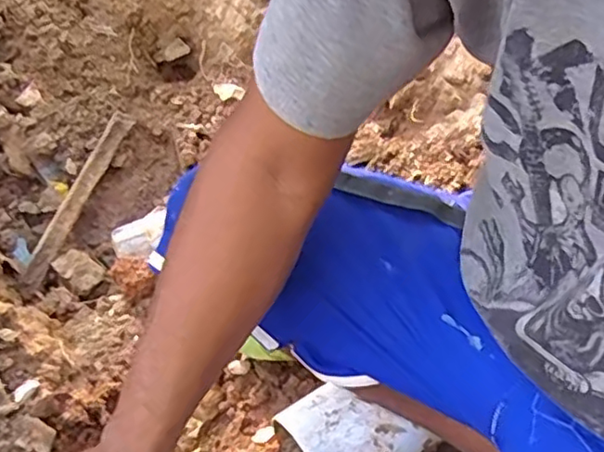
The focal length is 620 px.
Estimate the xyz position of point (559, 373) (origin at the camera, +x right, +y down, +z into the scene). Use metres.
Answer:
(0.149, 0.086, 0.361)

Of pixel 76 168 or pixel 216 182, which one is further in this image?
pixel 76 168

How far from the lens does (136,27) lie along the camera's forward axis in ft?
3.35

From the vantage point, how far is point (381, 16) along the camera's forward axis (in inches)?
12.20

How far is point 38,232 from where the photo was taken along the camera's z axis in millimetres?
900

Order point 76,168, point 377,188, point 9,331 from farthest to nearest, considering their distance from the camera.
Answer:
point 76,168 → point 9,331 → point 377,188

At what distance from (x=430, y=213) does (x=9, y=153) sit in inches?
25.70

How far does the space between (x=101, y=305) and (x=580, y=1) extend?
29.21 inches

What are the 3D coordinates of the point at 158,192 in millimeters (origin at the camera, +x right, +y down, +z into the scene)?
(-229, -54, 995)

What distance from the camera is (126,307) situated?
0.84 meters

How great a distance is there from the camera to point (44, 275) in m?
0.86

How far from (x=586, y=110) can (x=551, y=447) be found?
0.23 metres

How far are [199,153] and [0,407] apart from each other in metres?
0.52

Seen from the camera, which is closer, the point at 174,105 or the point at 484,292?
the point at 484,292

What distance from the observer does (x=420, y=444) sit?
2.055 ft

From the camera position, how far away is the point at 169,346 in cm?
42.9

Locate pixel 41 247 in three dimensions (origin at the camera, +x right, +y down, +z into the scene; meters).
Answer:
(-0.359, 0.030, 0.860)

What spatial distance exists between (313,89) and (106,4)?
2.594ft

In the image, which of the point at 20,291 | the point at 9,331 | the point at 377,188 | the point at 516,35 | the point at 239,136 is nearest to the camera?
the point at 516,35

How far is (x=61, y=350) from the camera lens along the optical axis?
696mm

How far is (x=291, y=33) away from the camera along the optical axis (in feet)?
1.12

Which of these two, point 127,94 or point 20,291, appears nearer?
point 20,291

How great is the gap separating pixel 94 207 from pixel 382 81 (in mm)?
708
